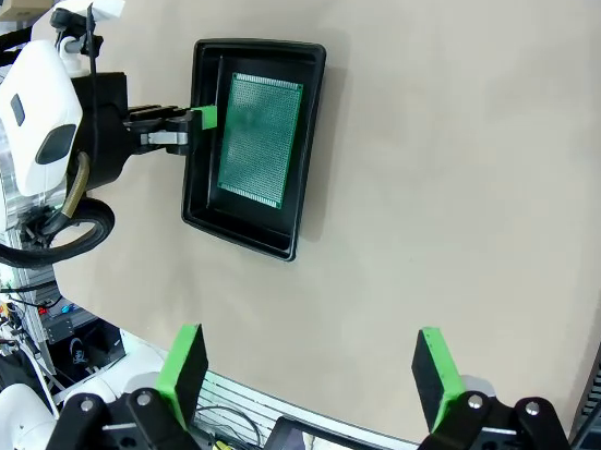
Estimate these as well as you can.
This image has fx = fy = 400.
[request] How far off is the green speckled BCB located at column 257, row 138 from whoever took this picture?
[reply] 36.2 cm.
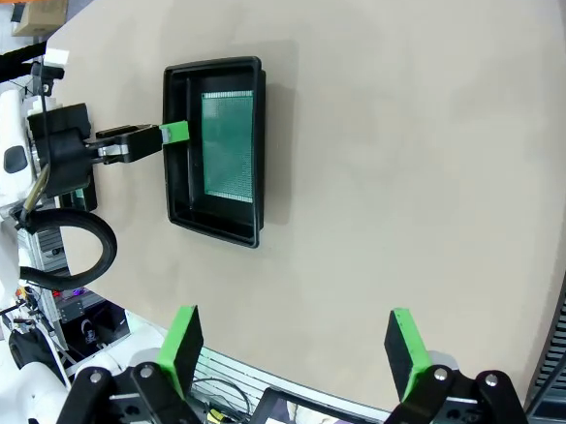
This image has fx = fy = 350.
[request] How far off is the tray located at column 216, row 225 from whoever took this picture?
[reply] 39.4 cm.
